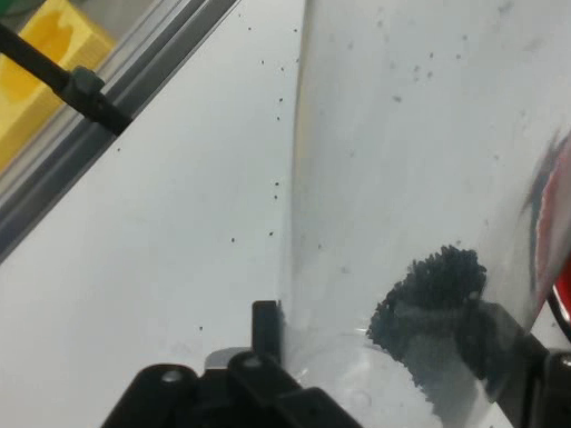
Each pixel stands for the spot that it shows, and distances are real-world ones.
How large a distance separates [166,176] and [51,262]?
0.446 feet

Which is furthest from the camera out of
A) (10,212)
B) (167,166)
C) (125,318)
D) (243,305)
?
(10,212)

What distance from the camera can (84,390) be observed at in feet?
1.661

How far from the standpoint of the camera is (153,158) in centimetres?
58.4

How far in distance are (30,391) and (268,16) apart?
1.213 ft

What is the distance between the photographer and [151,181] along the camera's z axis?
571 millimetres

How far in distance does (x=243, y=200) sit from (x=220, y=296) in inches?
2.98

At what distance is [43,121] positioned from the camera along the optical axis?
78.1cm

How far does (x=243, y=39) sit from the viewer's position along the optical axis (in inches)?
23.13

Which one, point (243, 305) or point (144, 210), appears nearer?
point (243, 305)

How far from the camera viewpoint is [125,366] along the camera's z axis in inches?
19.48

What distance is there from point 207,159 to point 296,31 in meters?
0.128

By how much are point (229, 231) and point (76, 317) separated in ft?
0.513

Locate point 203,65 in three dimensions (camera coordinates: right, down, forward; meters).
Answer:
(-0.074, -0.134, 0.602)

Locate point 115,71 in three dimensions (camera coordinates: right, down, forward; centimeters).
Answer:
(-19.2, -16.1, 75.6)

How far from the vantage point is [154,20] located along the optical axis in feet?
2.511

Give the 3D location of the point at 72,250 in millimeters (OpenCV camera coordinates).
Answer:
(-186, 32, 587)

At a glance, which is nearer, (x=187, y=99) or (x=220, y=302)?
(x=220, y=302)

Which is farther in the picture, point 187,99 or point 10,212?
point 10,212

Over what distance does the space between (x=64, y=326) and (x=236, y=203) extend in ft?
0.597

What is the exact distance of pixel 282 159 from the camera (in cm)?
50.0

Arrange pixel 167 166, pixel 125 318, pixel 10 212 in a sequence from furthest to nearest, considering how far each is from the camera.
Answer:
pixel 10 212
pixel 167 166
pixel 125 318

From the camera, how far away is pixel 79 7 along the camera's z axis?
6.416ft
